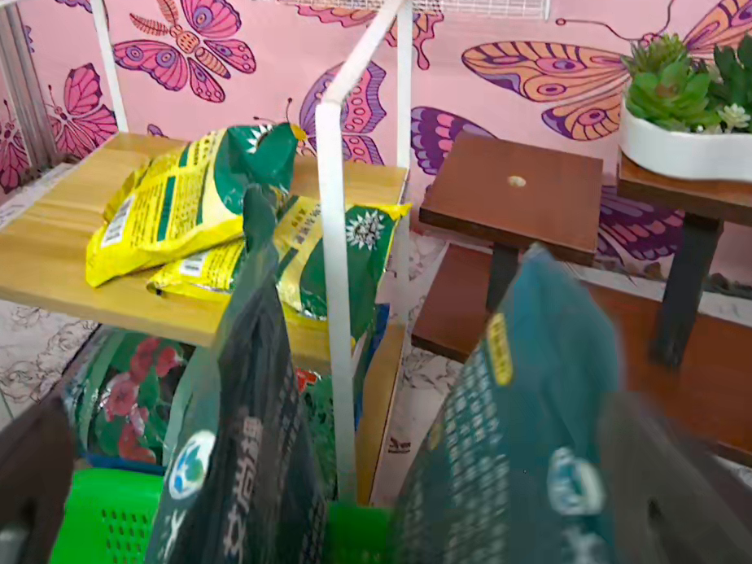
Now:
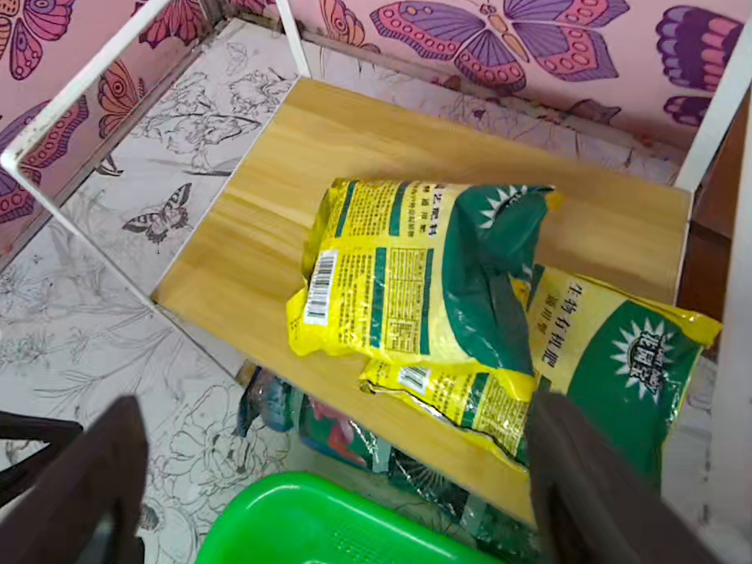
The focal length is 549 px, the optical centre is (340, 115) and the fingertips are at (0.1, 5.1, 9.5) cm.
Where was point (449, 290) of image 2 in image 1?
[219, 178]
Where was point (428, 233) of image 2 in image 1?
[207, 156]
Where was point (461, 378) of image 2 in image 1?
[229, 253]
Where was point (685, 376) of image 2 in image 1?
[389, 233]
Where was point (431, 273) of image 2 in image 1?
[207, 176]
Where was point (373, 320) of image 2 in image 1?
[160, 223]
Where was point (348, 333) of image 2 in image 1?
[139, 238]
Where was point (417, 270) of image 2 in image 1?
[197, 183]
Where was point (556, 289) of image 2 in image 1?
[306, 206]
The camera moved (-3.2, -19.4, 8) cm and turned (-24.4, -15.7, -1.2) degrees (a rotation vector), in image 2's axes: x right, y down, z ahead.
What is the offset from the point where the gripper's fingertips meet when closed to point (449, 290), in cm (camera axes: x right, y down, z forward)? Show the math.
In image 1: (219, 178)
Lens distortion: small
Without the rotation = (219, 178) rotated by (24.4, 15.7, 1.2) degrees = (373, -63)
Parallax in y = -63 - 290 = -353 px
Pixels from centre = -63 - 115 = -178 px
Depth = (focal length · move down - pixels from centre · move ahead) / parallax = (549 · (-19.4) - (-178) · 8) / (-353) = (-10650.6 - (-1424)) / (-353) = -9226.6 / (-353) = 26.1 cm
Right of the camera ≈ 5.3 cm
Down from the camera ≈ 7.7 cm
Offset = (right, down, depth) - fingertips = (5.3, 7.7, 26.1) - (0.1, 5.1, 9.5) = (5.2, 2.6, 16.6) cm
If I closed now, would that point be between the fingertips? no
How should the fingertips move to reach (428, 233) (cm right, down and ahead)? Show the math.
In image 1: (207, 156)
Lens distortion: small
Without the rotation = (207, 156) rotated by (24.4, 15.7, 1.2) degrees = (361, -87)
Parallax in y = -87 - 233 = -320 px
Pixels from centre = -87 - 115 = -202 px
Depth = (focal length · move down - pixels from centre · move ahead) / parallax = (549 · (-19.4) - (-202) · 8) / (-320) = (-10650.6 - (-1616)) / (-320) = -9034.6 / (-320) = 28.2 cm
Right of the camera ≈ 4.6 cm
Down from the camera ≈ 5.7 cm
Offset = (right, down, depth) - fingertips = (4.6, 5.7, 28.2) - (0.1, 5.1, 9.5) = (4.5, 0.6, 18.7) cm
If I closed now, would that point be between the fingertips? no
